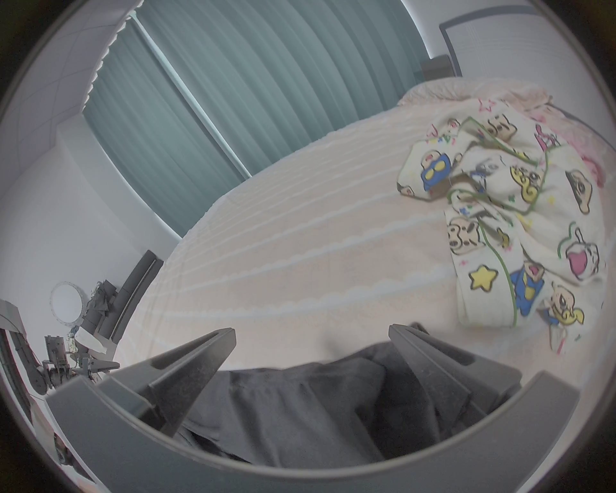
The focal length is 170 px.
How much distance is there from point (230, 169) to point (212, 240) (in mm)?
1189

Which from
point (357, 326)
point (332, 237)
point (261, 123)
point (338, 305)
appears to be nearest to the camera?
point (357, 326)

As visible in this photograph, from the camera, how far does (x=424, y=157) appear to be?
170 mm

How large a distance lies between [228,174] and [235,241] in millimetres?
1367

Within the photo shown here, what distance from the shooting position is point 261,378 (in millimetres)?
135

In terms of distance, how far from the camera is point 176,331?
0.281m

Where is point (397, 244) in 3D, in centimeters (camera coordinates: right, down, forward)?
(10.1, -0.2, 17.3)

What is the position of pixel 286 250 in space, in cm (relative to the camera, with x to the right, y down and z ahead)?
(-3.4, 0.7, 27.2)

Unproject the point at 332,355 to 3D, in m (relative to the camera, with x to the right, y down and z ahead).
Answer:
(0.022, 0.095, 0.130)

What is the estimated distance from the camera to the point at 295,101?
99.5 centimetres

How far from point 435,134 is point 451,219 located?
0.147 metres

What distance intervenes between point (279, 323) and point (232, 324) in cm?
8.9

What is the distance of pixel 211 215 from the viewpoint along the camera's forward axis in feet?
2.959

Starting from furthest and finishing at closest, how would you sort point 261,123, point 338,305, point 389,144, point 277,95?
point 261,123 → point 277,95 → point 389,144 → point 338,305

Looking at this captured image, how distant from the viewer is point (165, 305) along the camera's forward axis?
40.4 centimetres

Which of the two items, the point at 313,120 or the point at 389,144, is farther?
the point at 313,120

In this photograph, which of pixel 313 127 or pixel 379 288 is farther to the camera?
pixel 313 127

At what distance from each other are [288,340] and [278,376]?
39 mm

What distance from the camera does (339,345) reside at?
0.134 metres

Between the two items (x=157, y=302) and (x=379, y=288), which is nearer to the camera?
(x=379, y=288)

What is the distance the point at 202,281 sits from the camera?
368 mm

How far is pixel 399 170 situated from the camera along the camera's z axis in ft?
0.879

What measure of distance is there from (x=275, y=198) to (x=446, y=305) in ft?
1.558
